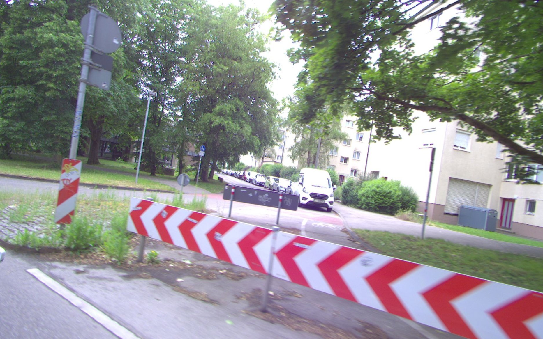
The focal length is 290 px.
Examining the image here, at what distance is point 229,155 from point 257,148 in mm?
2729

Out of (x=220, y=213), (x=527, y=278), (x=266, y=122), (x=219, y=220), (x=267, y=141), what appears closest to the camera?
(x=527, y=278)

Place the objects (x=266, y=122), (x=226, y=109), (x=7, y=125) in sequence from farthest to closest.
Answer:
(x=266, y=122) > (x=226, y=109) > (x=7, y=125)

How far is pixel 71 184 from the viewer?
4550mm

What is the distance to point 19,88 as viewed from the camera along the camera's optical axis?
15.7 meters

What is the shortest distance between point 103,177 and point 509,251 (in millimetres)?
17683

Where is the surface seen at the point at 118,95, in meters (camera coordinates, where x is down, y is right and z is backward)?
(-4.65, -10.03, -19.13)

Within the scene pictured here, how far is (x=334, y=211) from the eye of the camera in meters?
17.0

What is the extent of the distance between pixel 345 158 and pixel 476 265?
43689 millimetres

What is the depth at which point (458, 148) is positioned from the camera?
19.8m

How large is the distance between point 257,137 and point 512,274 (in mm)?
19231

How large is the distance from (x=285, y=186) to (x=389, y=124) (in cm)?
1634

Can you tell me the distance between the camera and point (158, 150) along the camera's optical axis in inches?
1011

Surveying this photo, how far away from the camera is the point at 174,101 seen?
74.7ft

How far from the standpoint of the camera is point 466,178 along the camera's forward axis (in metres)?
19.7

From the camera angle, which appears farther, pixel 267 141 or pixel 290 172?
pixel 290 172

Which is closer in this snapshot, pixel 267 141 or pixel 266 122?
pixel 266 122

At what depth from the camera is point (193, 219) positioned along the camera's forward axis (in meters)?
8.20

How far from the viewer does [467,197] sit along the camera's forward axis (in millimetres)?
20006

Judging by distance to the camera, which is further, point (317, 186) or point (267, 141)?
point (267, 141)

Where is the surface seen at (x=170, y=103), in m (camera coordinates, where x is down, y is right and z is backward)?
(-5.00, -7.93, -22.89)

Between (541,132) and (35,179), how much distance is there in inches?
818

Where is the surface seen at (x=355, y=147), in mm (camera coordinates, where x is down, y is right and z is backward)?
(-3432, 13873, -47071)
